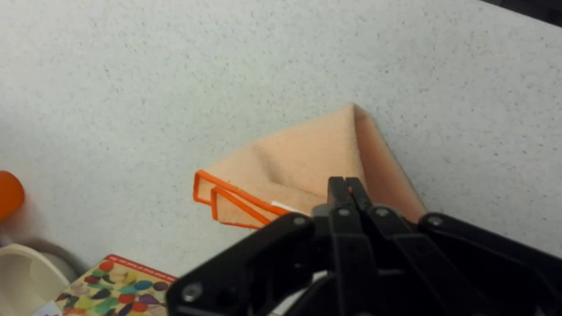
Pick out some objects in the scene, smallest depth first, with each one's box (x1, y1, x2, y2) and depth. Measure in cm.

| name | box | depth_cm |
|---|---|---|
| colorful printed box | [33, 255, 177, 316] | 35.9 |
| orange round object | [99, 261, 114, 272] | 38.5 |
| white cup | [0, 244, 77, 316] | 45.4 |

